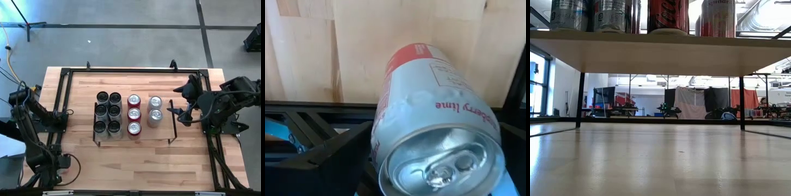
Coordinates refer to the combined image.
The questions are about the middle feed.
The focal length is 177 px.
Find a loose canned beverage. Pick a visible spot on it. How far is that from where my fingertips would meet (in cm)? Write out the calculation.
Where the fingertips would meet: pixel (435, 130), depth ≈ 11.0 cm
Loose canned beverage: pixel (434, 125), depth ≈ 6.8 cm
Ahead = object depth - fingertip depth = 6.8 - 11.0 = -4.2 cm
Right of the fingertips ≈ -0.4 cm
Down from the fingertips ≈ -0.9 cm
Total distance = sqrt(ahead^2 + right^2 + down^2) = sqrt((-4.2)^2 + (-0.4)^2 + (-0.9)^2) = 4.3 cm
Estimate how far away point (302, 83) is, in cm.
17.3
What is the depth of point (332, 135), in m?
0.142
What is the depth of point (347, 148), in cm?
7.6
